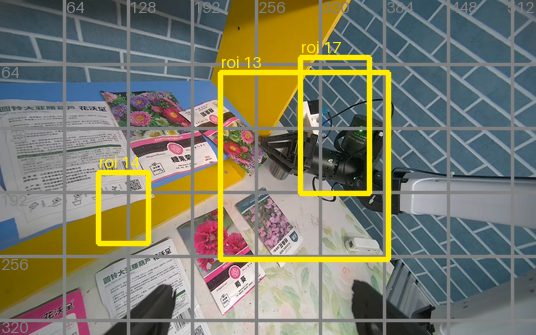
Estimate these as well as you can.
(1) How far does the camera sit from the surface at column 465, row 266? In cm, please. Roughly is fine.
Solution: 54
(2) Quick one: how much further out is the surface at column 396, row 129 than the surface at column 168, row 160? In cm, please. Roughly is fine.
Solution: 30
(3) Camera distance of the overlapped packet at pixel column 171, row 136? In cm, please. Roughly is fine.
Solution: 30
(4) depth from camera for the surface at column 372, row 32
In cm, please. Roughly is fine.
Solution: 56
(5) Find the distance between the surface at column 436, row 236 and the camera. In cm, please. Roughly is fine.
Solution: 57
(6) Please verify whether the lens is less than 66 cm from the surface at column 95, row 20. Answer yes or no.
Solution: Yes.
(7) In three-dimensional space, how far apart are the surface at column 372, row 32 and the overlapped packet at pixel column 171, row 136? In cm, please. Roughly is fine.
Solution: 64
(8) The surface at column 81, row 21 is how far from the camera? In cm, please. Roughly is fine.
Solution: 33
